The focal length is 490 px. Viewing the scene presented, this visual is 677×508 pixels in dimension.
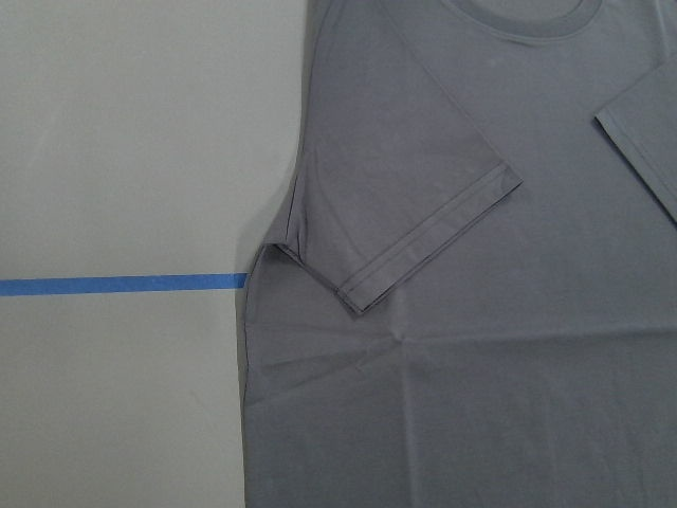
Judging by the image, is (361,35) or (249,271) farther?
(361,35)

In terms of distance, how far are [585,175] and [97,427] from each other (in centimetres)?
39.9

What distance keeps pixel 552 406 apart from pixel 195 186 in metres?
0.294

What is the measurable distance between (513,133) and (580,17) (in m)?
0.148

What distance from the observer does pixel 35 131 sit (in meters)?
0.323

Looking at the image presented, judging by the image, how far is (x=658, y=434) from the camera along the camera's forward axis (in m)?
0.360

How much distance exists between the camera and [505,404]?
0.343m

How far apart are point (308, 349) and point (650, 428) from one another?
0.853ft

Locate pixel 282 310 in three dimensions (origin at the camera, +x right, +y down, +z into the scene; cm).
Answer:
(-3.7, 3.6, 32.7)

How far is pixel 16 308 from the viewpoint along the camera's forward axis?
0.296 metres

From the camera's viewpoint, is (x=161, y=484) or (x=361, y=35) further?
(x=361, y=35)

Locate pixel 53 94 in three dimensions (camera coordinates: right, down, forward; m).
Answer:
(-0.193, -0.110, 0.331)

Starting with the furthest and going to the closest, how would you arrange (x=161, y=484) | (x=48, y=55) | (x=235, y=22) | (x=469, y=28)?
(x=469, y=28), (x=235, y=22), (x=48, y=55), (x=161, y=484)

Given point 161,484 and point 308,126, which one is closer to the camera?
point 161,484

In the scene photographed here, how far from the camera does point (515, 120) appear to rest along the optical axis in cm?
40.3

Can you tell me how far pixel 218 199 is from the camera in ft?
1.105

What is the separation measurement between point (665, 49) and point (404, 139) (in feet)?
0.938

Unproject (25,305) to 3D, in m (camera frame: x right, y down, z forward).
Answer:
(-0.190, 0.029, 0.298)

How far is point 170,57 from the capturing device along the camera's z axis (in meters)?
0.354

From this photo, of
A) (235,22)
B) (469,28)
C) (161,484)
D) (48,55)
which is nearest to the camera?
(161,484)

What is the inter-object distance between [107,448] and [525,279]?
0.302 m

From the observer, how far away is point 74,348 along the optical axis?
0.298 meters

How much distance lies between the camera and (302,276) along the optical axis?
13.17 inches
